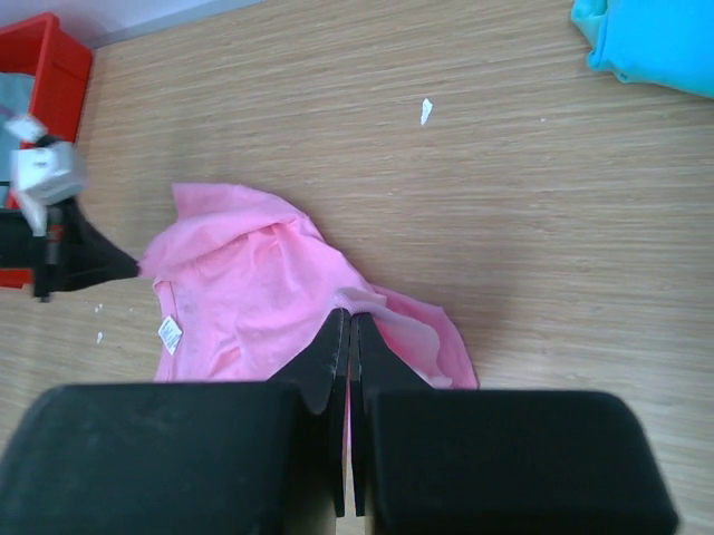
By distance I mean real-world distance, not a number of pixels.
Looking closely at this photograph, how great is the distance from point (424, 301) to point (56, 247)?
0.342 meters

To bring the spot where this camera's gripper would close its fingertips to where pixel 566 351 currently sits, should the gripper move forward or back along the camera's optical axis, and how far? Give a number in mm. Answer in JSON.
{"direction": "forward", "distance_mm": 215}

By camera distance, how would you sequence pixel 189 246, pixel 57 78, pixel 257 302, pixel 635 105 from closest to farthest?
pixel 635 105 → pixel 257 302 → pixel 189 246 → pixel 57 78

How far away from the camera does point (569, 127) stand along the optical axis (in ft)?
1.287

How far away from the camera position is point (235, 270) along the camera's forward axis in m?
0.526

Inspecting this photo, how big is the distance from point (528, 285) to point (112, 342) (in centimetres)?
54.5

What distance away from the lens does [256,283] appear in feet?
1.589

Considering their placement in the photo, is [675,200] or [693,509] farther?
[675,200]

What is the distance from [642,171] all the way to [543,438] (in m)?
0.409

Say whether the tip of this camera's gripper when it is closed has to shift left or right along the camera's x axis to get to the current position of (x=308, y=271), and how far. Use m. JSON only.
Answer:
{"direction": "left", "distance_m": 0.050}

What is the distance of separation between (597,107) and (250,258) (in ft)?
1.271

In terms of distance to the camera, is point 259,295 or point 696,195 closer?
point 696,195

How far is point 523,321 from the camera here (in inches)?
15.05

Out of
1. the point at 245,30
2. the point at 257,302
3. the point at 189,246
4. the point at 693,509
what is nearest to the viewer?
the point at 693,509

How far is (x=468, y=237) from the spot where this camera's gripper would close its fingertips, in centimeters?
29.0

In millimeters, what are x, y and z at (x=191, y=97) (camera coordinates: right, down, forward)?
(-237, -240, 615)

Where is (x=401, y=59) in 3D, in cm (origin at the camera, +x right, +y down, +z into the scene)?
(4.7, -22.9, 47.9)

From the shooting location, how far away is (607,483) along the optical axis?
0.100 feet

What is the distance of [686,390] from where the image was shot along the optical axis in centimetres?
32.6

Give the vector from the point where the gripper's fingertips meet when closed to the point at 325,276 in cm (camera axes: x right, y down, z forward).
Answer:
(-3.2, -0.8, 30.4)

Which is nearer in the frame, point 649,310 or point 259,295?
point 649,310

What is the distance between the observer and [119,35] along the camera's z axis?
2.417 feet

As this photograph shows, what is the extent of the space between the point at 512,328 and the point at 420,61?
296 millimetres

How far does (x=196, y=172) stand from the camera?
1.918ft

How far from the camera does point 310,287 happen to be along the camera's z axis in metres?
0.454

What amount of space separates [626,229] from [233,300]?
41.0 centimetres

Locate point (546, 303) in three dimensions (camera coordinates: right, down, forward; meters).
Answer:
(0.162, 0.032, 0.377)
